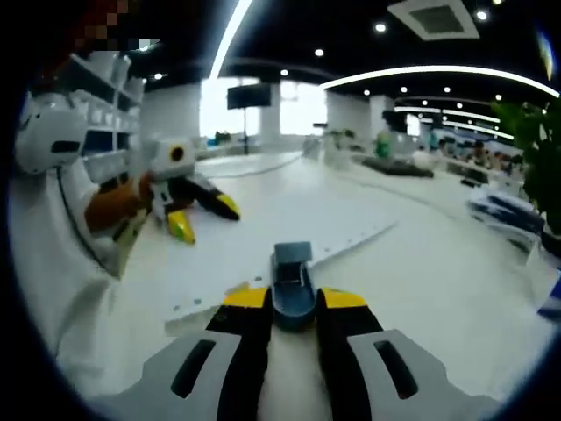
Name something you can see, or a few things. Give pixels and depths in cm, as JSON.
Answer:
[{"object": "white desk", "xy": [421, 263], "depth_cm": 15.0}, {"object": "paper", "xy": [263, 250], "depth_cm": 18.9}, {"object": "blue punch", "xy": [292, 281], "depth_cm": 11.6}]

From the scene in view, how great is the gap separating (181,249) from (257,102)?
2.28 metres

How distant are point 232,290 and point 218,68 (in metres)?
4.39

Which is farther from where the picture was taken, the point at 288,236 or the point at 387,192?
the point at 387,192

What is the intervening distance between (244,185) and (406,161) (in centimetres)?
65.2

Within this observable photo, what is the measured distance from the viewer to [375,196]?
352mm

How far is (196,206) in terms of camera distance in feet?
1.01

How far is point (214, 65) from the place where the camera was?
109.36 inches

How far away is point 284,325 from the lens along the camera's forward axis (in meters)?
0.10

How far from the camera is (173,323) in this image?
0.09m

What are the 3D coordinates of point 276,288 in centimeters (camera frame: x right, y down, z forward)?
(-0.9, 5.4, 11.1)

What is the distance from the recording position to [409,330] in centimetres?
8.6

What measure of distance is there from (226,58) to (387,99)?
4.43 m

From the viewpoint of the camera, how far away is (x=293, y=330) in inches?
3.96

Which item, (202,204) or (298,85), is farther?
(298,85)

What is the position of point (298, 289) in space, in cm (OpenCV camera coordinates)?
(0.5, 5.4, 11.0)

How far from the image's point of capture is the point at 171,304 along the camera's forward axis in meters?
0.11

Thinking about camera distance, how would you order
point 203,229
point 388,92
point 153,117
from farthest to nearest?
point 388,92
point 153,117
point 203,229
